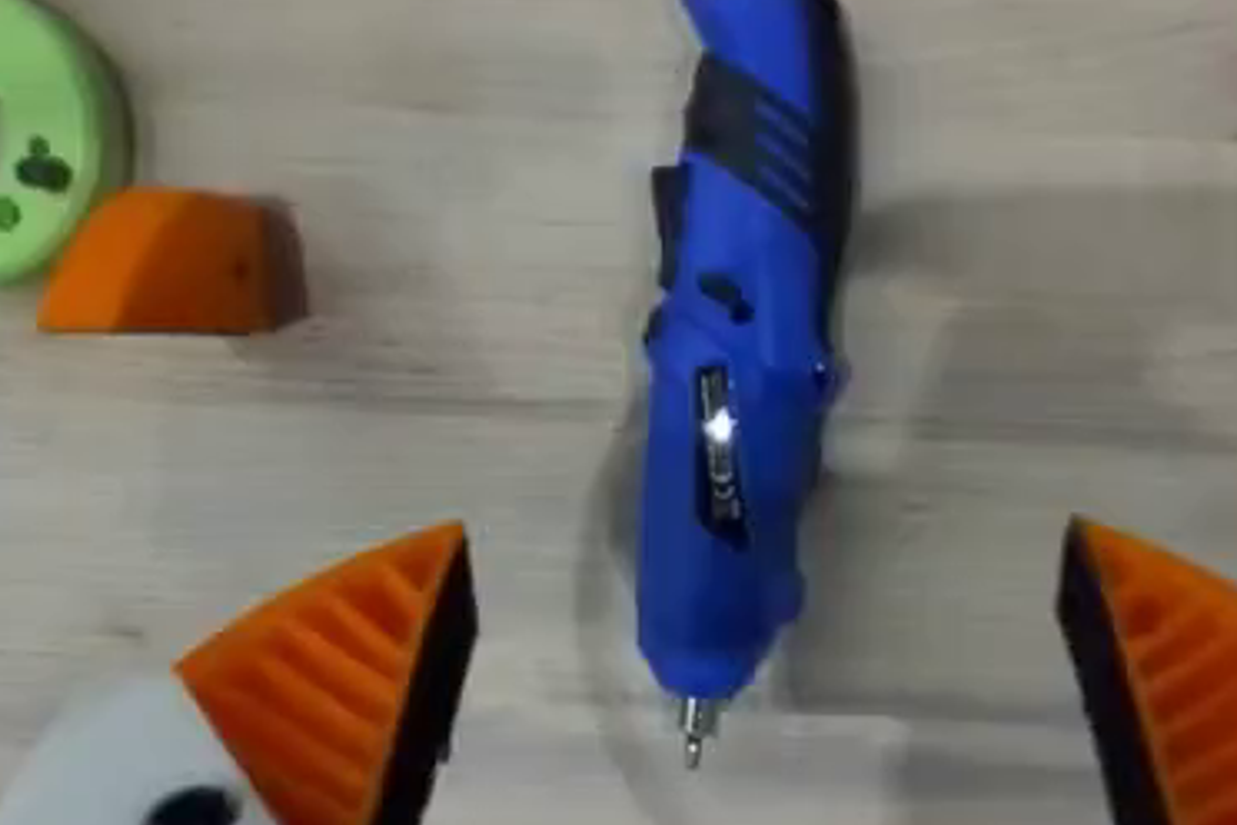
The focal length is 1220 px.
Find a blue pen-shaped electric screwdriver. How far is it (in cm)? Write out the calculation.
Location: (736, 347)
Edges: (648, 360), (840, 375)
Size in the image = √((840 − 648)² + (375 − 360)²) = 193 px
Physical size ≈ 5.4 cm
Depth = focal length × physical size / size in the image = 1220 × 5.4 / 193 = 34.1 cm
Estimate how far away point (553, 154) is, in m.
0.36
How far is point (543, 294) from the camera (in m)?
0.37
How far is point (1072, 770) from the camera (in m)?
0.38
